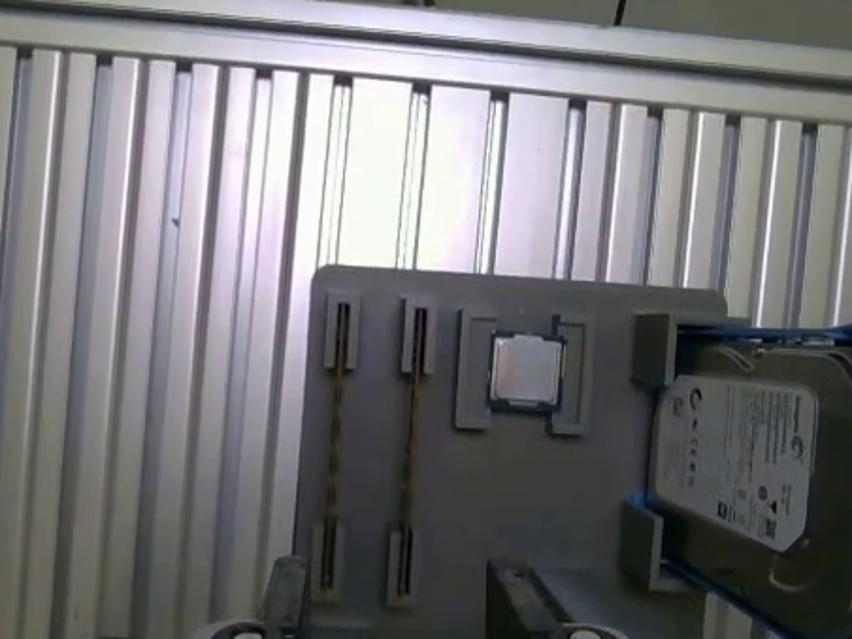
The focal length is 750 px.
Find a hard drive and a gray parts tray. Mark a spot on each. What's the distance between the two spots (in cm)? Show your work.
Hard drive: pixel (790, 509), depth ~ 25.6 cm
Gray parts tray: pixel (526, 481), depth ~ 36.7 cm
Offset in the image plane ~ 6.6 cm
Depth offset = 36.7 - 25.6 = 11.1 cm
Distance = sqrt(offset in the image plane**2 + depth offset**2) = sqrt(6.6**2 + 11.1**2) = 12.9 cm
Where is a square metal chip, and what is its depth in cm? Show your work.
Pixel: (526, 360)
Edge pixels: (523, 412), (529, 335)
Size in pixels = sqrt((529 - 523)**2 + (412 - 335)**2) = 77 px
Actual size ~ 3.7 cm
Depth = focal length * actual size / size in pixels = 750 * 3.7 / 77 = 36.0 cm
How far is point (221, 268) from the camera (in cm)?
37.0
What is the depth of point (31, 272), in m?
0.368
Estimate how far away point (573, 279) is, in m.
0.367
